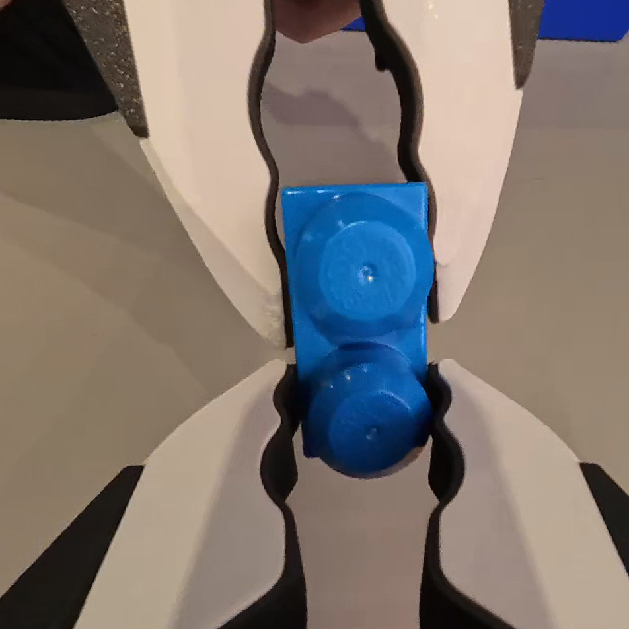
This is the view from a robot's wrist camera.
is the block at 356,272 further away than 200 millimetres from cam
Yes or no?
no
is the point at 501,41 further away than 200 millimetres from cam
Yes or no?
no
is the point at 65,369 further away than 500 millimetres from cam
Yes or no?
no
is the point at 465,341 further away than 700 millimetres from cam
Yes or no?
no
